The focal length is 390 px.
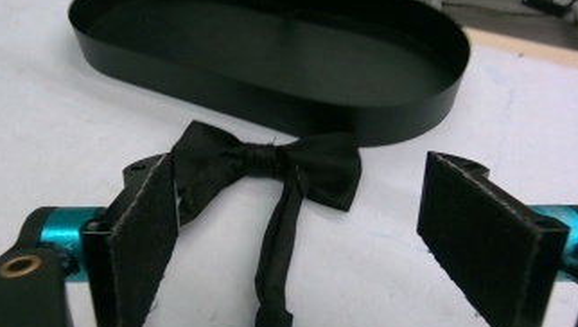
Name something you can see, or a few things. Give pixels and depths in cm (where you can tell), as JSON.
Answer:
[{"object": "black bow tie", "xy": [264, 162]}, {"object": "black oval tray", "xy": [273, 38], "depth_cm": 31.3}]

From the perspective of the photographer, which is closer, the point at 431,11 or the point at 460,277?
the point at 460,277

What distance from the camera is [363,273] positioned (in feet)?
0.570

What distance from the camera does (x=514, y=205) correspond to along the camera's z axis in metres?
0.079

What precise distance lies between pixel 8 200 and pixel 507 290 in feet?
0.725

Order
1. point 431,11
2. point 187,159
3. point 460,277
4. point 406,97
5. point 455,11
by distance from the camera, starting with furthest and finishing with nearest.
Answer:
1. point 455,11
2. point 431,11
3. point 406,97
4. point 187,159
5. point 460,277

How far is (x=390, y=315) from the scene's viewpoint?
16.2 centimetres

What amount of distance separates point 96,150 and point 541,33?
1.911 metres

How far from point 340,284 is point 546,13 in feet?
6.848

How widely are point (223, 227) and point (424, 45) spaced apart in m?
0.211

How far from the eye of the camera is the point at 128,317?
0.071m

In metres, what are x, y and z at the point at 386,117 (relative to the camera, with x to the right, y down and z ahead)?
(0.052, -0.025, 0.215)

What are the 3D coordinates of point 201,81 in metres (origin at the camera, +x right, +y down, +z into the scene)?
(-0.053, -0.050, 0.233)

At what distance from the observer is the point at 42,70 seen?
27.4 centimetres

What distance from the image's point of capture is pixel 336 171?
202mm

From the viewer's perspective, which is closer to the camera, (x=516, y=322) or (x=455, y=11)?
(x=516, y=322)

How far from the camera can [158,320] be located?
154mm

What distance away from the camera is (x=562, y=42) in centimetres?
162.1
